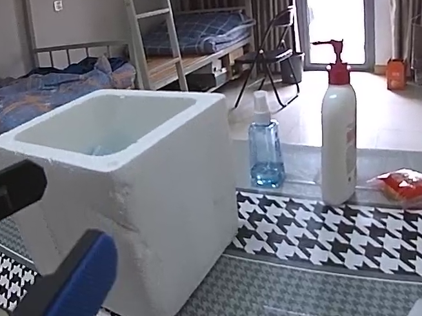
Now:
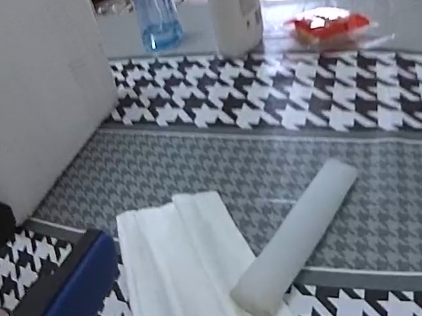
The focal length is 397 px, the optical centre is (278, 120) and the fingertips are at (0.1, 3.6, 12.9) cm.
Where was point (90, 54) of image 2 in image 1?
[228, 194]
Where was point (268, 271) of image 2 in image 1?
out of view
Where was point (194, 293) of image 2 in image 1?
out of view
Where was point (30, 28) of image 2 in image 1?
[192, 170]
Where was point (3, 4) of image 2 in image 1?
[177, 148]
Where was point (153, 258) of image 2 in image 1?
out of view
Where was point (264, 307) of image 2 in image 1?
out of view
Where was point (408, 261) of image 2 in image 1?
out of view
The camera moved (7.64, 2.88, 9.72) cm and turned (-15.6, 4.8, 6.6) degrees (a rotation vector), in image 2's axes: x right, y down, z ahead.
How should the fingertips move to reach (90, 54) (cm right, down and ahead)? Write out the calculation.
Match in image 1: (228, 194)
Lens distortion: too large to triangulate
Estimated depth: about 31.0 cm
Right of the camera: about -16.1 cm
Down from the camera: about -5.7 cm
From the fingertips = (right, down, depth) - fingertips = (-16.1, -5.7, 31.0) - (0.1, 3.6, 12.9) = (-16.2, -9.3, 18.1) cm
Between the fingers? no
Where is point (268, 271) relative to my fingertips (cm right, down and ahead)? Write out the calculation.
Match in image 1: out of view, so can't triangulate
Estimated depth: about 18.6 cm
Right of the camera: about -0.5 cm
Down from the camera: about 7.5 cm
From the fingertips = (right, down, depth) - fingertips = (-0.5, 7.5, 18.6) - (0.1, 3.6, 12.9) = (-0.6, 3.9, 5.7) cm
Between the fingers? no
